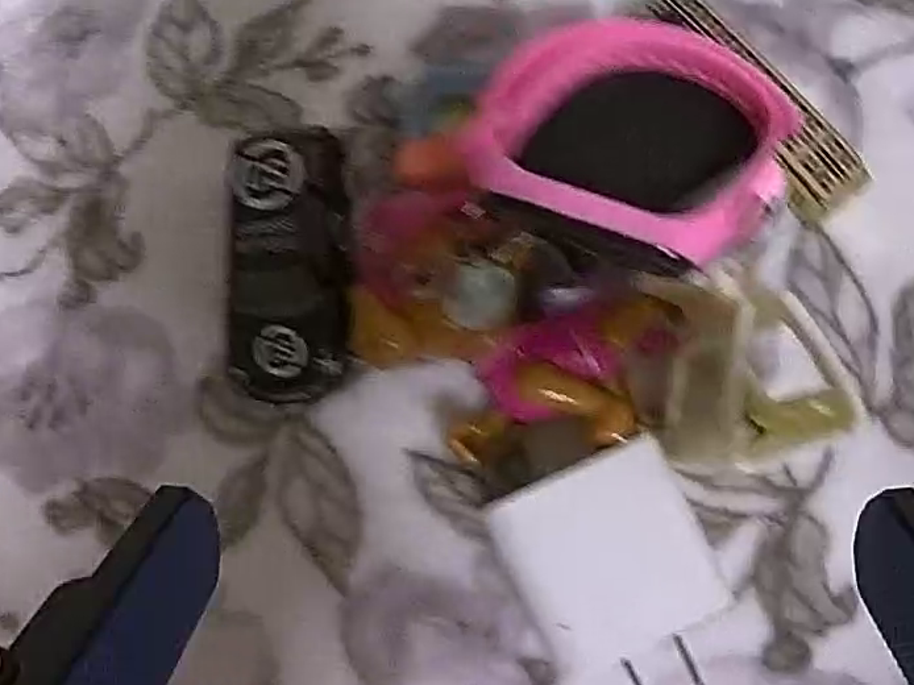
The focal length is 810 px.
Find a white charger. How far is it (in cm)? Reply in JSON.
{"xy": [603, 546], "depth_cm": 15.9}
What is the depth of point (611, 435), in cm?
16.9
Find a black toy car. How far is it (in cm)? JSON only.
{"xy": [289, 212], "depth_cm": 18.4}
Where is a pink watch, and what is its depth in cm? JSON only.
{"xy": [634, 129], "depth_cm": 16.5}
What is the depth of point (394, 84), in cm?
23.0
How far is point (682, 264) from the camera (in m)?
0.154
